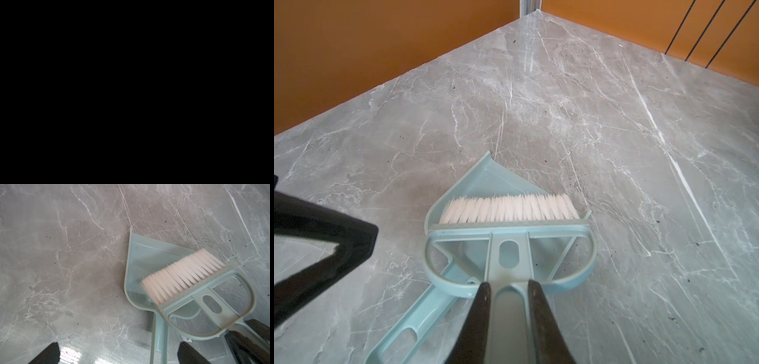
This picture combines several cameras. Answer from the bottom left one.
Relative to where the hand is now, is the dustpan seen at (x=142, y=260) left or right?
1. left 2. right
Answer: 2
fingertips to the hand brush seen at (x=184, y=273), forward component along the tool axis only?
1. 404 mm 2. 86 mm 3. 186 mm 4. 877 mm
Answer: 2
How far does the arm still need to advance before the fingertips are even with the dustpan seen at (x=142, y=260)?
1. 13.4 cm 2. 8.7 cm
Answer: 1
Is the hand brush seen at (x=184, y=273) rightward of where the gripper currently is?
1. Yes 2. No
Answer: 1
